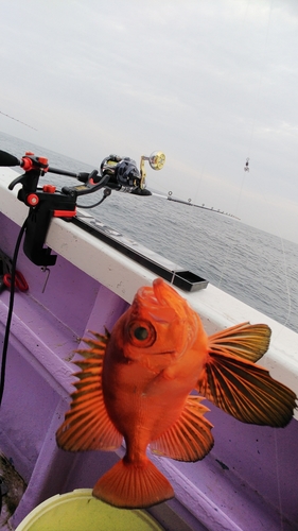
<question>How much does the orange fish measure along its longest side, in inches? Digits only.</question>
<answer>8.5</answer>
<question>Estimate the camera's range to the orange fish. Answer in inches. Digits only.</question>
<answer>16.6</answer>
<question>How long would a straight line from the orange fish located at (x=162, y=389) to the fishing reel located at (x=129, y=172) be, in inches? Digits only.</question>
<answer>26.1</answer>
